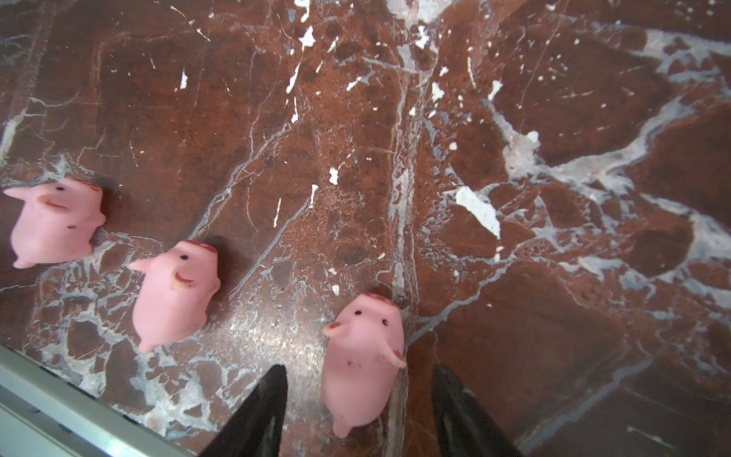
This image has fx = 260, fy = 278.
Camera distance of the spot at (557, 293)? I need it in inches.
4 in
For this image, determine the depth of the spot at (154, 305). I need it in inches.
5 in
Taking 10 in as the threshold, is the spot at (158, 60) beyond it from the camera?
nope
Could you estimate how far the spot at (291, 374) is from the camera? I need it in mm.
127 mm
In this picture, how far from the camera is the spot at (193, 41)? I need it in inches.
7 in
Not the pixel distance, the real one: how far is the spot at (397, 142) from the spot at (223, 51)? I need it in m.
0.12 m
